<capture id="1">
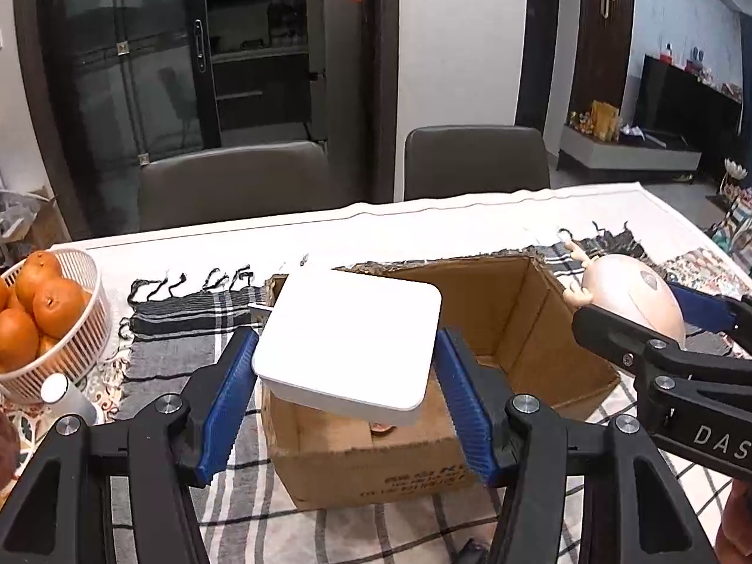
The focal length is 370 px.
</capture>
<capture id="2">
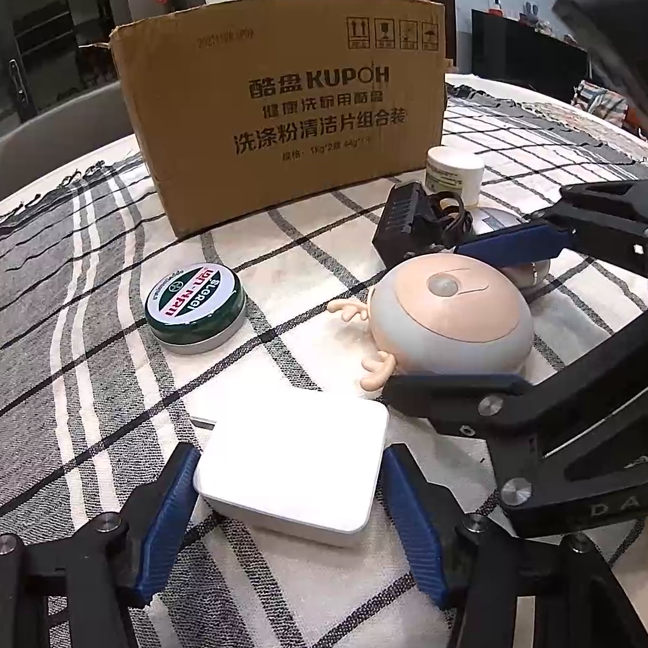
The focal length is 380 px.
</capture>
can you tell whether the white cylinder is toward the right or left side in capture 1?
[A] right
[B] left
B
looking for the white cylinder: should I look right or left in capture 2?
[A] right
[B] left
A
